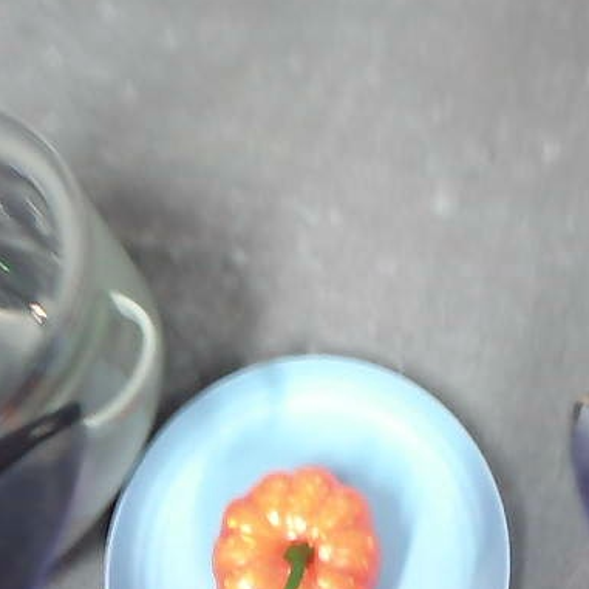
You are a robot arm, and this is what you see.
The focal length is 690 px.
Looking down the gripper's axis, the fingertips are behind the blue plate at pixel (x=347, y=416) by 22.8 cm.
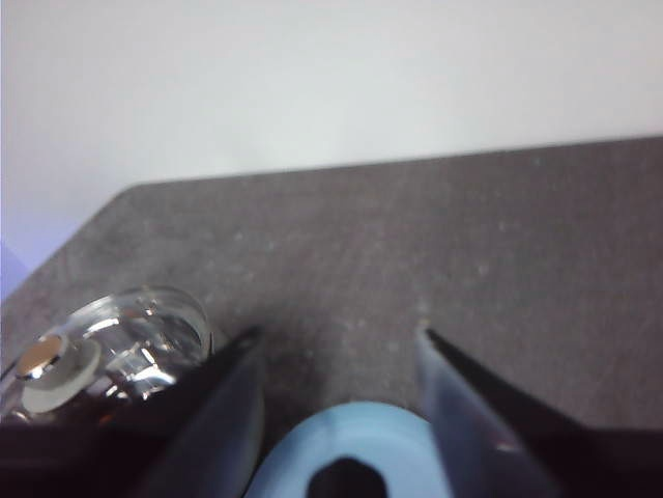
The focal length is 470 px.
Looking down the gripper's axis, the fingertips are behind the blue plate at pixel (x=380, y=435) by 23.1 cm.
